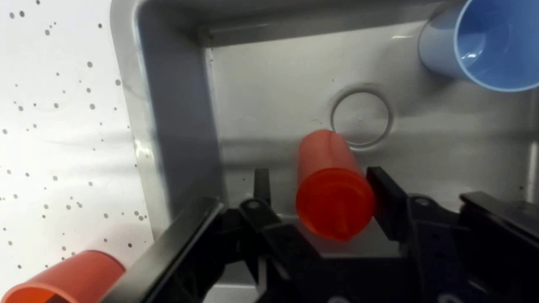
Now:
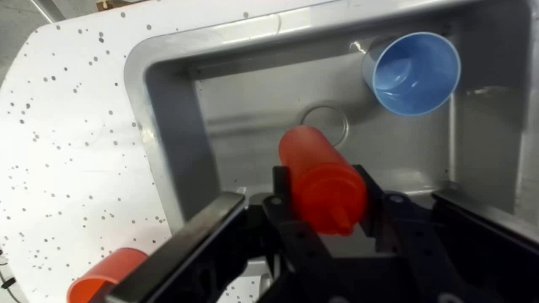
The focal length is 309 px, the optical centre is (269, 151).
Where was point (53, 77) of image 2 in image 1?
[21, 13]
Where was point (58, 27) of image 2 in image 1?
out of view
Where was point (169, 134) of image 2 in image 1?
[164, 102]
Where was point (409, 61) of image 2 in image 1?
[483, 36]
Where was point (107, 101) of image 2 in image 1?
[86, 49]
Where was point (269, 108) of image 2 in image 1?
[294, 89]
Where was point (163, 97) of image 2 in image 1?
[161, 53]
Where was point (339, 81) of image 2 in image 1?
[388, 59]
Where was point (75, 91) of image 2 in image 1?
[47, 32]
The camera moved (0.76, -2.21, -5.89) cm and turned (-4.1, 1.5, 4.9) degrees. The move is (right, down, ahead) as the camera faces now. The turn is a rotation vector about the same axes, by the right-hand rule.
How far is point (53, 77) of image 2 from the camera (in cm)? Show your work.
Match in image 1: (21, 13)
Lens distortion: small
Without the rotation = (21, 13) rotated by (4.1, -1.5, -4.9) degrees = (-14, 6)
Disparity in y = 6 - 77 = -71 px
Pixels from centre = 6 - 151 = -145 px
Depth = (focal length × move down - pixels from centre × move ahead) / disparity = (309 × (-2.21) - (-145) × (-5.89)) / (-71) = (-682.89 - 854.05) / (-71) = -1536.94 / (-71) = 21.6 cm
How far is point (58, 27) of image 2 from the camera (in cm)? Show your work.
Match in image 1: out of view, so can't triangulate
Estimated depth ≈ 20.2 cm
